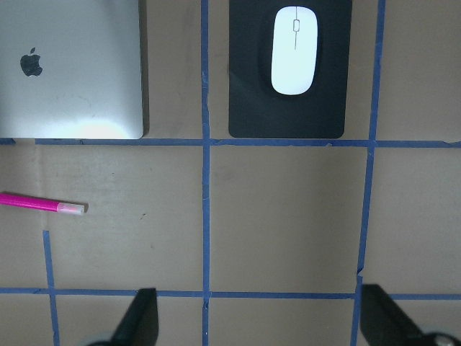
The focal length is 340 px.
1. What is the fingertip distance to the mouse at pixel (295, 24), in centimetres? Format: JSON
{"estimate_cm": 38.1}
